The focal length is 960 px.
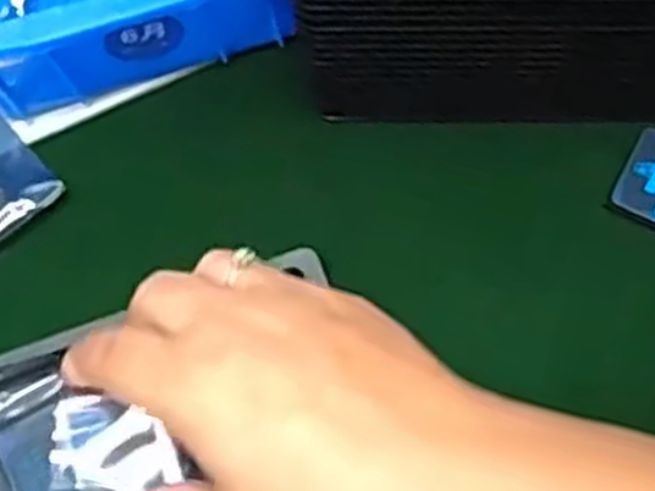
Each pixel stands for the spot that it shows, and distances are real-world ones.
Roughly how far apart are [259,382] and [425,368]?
0.046m

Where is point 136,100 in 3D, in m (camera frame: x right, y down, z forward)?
(-0.075, -0.057, 0.382)

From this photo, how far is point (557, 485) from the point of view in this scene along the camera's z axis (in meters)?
0.239

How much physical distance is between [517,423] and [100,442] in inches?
5.30

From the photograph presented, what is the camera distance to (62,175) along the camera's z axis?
0.381 m

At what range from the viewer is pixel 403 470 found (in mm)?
241

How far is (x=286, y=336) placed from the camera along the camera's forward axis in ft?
0.861

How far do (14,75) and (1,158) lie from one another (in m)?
0.033

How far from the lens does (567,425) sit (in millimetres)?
256

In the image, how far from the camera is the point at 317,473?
9.63 inches

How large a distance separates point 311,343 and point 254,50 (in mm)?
160

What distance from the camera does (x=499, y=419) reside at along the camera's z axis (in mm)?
253

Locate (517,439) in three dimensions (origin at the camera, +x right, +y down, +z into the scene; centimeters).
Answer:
(4.9, 4.9, 24.8)

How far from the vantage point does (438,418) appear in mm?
249

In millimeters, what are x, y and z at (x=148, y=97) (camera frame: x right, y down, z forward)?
(-70, -59, 382)

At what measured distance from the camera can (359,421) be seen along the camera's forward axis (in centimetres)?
24.7
